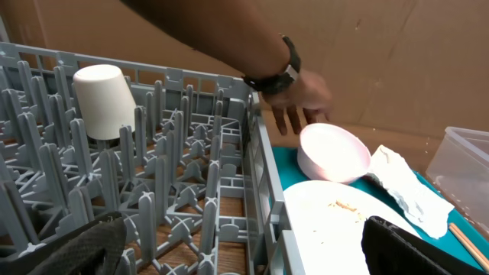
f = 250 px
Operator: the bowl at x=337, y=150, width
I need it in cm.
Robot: 11
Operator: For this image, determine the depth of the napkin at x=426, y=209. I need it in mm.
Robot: 352
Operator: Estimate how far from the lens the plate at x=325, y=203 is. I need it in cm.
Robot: 33
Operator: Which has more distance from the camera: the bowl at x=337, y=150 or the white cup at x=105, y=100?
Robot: bowl
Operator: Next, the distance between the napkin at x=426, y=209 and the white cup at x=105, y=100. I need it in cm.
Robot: 47
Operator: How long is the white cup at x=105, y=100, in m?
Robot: 0.10
